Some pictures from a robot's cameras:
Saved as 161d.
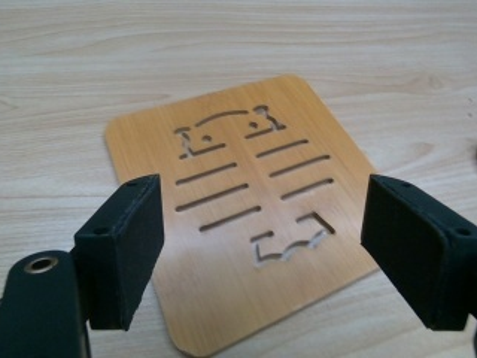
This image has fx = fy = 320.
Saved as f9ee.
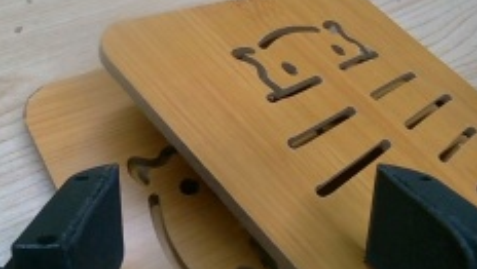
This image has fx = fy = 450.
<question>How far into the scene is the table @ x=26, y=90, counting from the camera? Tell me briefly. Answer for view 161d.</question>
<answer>201mm.</answer>
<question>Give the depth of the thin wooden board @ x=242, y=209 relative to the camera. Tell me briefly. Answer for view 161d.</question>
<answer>173mm from the camera.</answer>
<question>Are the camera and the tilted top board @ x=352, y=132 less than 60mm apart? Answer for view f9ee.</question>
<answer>Nope</answer>
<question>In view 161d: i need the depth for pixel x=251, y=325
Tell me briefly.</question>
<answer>Depth: 142mm.</answer>
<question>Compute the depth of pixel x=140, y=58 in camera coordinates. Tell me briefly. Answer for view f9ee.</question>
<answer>About 118mm from the camera.</answer>
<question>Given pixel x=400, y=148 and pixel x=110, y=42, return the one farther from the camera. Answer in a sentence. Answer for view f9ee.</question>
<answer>That would be pixel x=400, y=148.</answer>
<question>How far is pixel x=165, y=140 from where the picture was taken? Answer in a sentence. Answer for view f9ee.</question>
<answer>That's 143mm.</answer>
